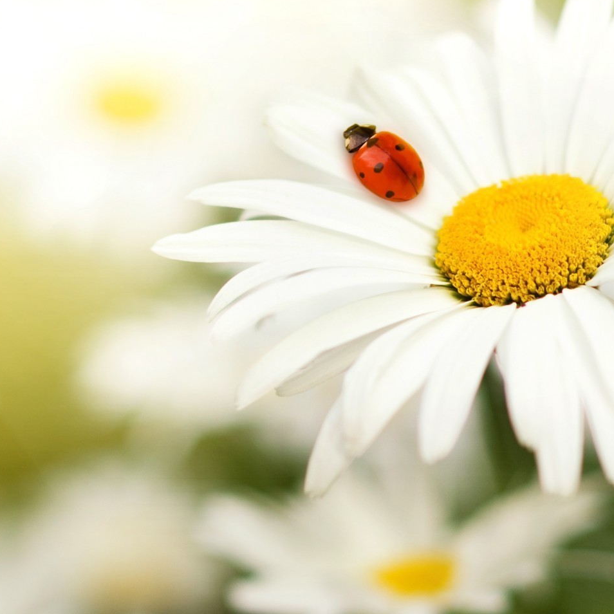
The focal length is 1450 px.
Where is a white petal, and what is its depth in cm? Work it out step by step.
Location: (262, 243)
Edges: (153, 246), (405, 253)
Size in the image = √((405 − 153)² + (253 − 246)²) = 252 px
Physical size ≈ 1.8 cm
Distance = focal length × physical size ÷ size in the image = 1450 × 1.8 ÷ 252 = 10.4 cm
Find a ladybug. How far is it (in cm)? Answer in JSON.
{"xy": [384, 163], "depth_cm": 11.0}
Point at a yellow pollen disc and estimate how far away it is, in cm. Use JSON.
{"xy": [525, 238], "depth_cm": 10.5}
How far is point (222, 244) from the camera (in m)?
0.10
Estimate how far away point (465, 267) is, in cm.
10.8
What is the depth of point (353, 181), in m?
0.12
